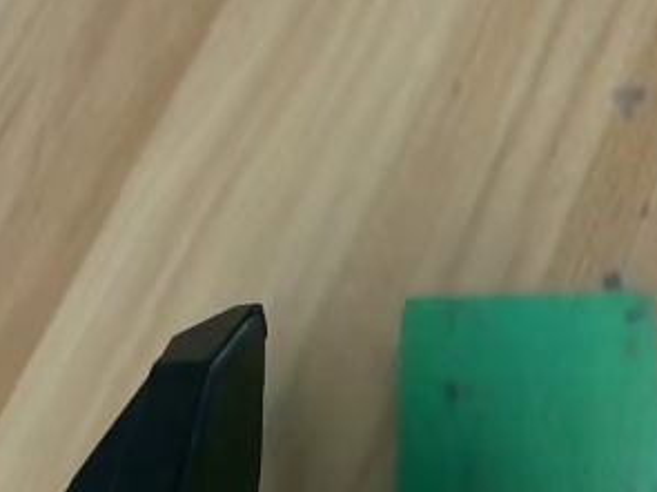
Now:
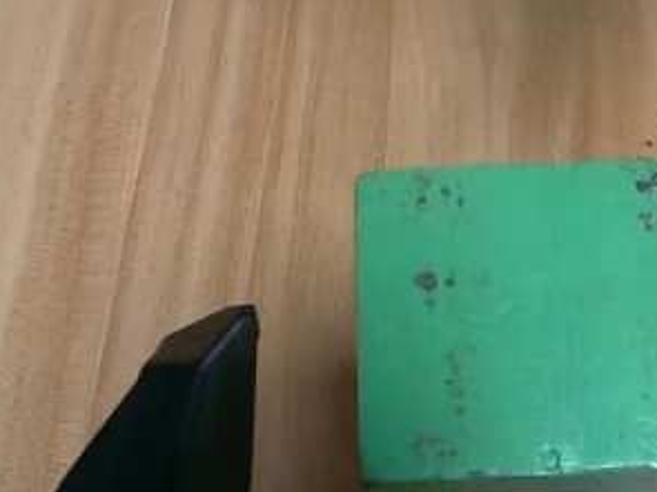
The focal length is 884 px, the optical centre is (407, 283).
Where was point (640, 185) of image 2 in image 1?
moved
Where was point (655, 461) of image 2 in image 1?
moved
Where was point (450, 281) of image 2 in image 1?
moved
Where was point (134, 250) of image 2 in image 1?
out of view
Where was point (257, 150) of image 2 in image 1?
out of view
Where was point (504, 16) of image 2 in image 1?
out of view
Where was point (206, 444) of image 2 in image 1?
on the gripper
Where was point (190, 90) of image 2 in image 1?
out of view
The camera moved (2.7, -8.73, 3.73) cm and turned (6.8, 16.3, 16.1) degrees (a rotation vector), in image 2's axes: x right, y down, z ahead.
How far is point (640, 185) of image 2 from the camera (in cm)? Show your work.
Same point in image 1: it moved, so can't triangulate
Depth by eye ≈ 11.3 cm
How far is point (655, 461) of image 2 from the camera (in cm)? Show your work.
Same point in image 1: it moved, so can't triangulate
Depth by eye ≈ 9.9 cm
